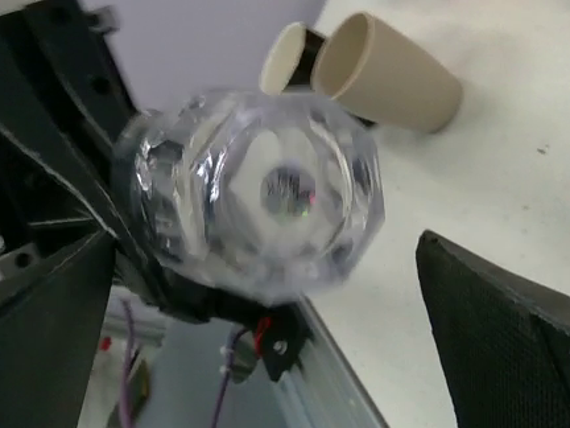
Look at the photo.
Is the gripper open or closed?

Open.

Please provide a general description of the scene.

A transparent, faceted object appears prominently near the centre of the view, with two cups behind it near the top of the photo. A pale work surface occupies the right side, while dark mechanical structures and some wiring are visible on the left. The dark fingers of the gripper extend into view from the lower left and lower right edges.

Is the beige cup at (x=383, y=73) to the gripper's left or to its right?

Right

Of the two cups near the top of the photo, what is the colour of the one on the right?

Beige.

